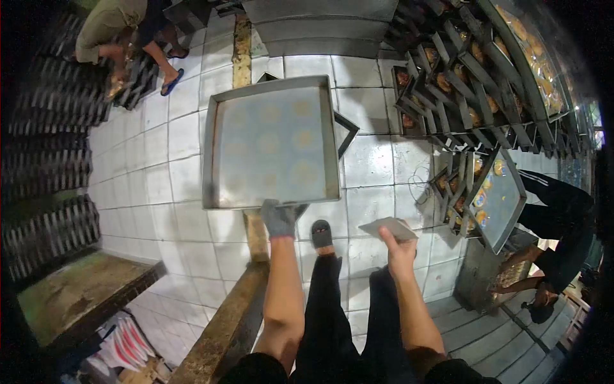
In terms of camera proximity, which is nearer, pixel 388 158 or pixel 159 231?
pixel 388 158

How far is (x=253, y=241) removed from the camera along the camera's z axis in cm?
116.4

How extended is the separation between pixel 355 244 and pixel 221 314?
83.9 cm

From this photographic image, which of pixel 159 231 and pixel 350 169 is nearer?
pixel 350 169

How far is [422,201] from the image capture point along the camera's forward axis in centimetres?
107.8

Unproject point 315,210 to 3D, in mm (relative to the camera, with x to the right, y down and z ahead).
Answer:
(52, 88, 1149)

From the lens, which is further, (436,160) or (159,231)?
(159,231)

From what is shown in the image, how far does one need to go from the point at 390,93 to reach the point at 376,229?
3.240 ft

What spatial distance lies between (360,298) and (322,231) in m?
0.57

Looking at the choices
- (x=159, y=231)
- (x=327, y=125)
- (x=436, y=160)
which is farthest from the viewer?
(x=159, y=231)

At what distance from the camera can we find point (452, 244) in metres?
1.12

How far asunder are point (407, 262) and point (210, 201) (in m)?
0.63

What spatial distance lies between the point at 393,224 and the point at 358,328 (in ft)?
4.31

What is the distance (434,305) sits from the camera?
1.17 metres

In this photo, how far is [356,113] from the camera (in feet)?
3.50

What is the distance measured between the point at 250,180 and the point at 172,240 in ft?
3.59

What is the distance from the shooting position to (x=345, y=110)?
41.67 inches

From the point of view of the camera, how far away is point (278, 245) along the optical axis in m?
0.49

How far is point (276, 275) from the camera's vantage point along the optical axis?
0.43m

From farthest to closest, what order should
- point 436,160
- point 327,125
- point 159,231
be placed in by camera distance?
point 159,231 > point 436,160 > point 327,125

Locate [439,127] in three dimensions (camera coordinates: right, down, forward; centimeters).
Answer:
(61.5, -31.2, 73.6)

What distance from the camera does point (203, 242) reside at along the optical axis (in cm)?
121.3

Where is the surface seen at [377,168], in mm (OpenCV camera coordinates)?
(407, -151, 1084)
